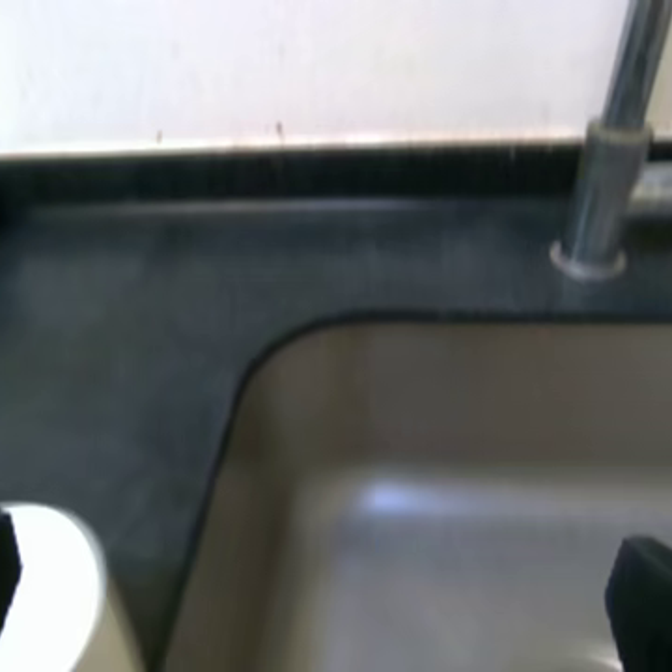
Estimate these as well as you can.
To be level with the faucet, the gripper must still advance 303 millimeters.
Aligning the TCP with the faucet requires a shift to the right.
